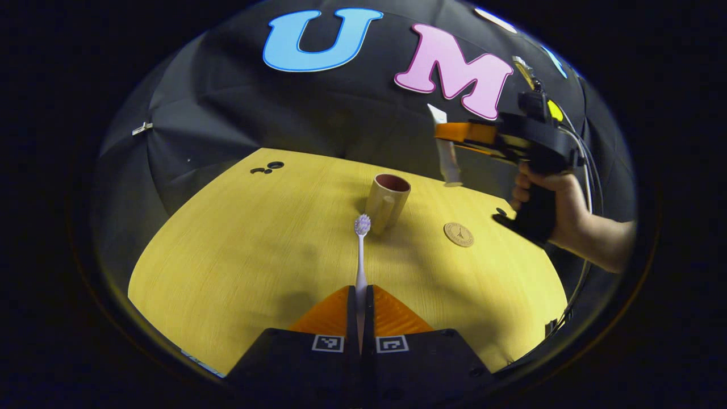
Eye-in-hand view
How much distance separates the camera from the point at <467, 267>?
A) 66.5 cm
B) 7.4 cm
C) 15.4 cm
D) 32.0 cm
D)
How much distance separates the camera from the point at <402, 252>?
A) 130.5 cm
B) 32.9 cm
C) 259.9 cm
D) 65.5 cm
B)
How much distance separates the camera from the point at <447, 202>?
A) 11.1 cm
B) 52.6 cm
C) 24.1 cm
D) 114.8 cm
B)
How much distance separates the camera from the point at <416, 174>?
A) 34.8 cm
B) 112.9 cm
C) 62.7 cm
C)
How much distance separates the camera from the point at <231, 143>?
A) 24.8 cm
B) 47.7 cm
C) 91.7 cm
B)
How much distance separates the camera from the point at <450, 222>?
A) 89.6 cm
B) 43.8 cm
B)
